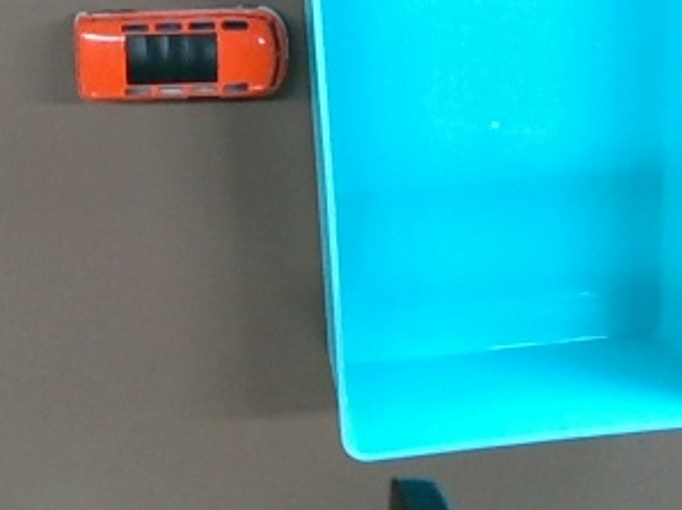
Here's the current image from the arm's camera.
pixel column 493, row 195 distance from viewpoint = 0.584 metres
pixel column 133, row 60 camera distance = 0.470 metres
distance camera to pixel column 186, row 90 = 0.484 metres
